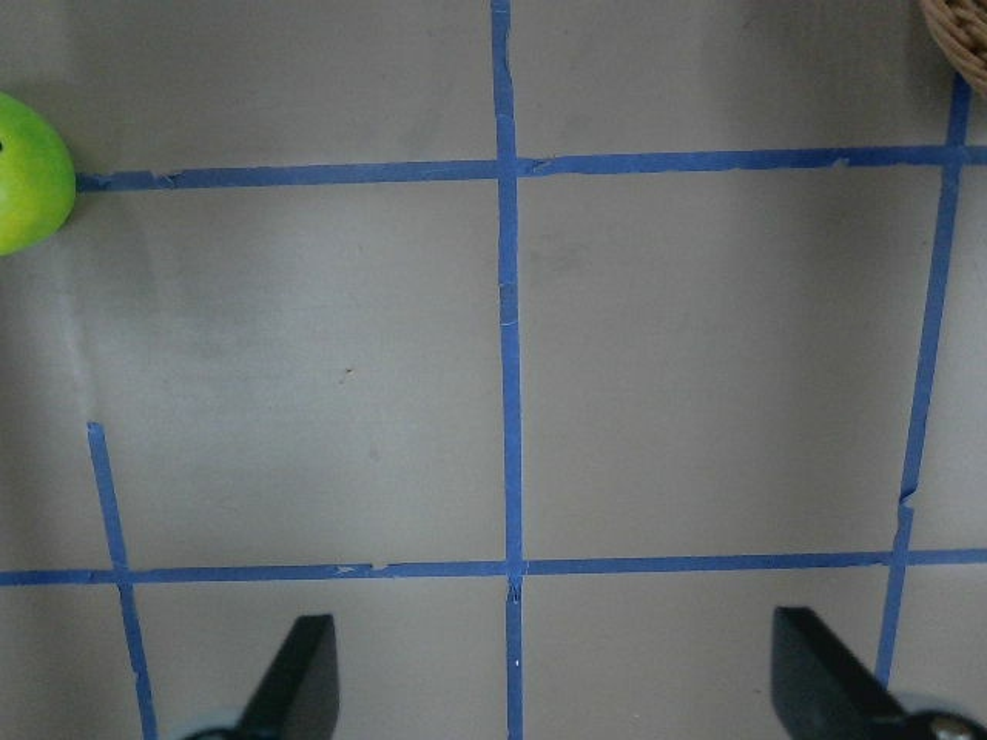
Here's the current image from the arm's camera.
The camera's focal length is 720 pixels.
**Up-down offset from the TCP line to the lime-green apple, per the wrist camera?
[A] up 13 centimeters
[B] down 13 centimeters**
A

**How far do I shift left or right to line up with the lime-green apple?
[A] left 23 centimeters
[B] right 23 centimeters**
A

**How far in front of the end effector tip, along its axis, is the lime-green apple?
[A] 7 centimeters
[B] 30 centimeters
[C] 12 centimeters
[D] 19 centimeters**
D

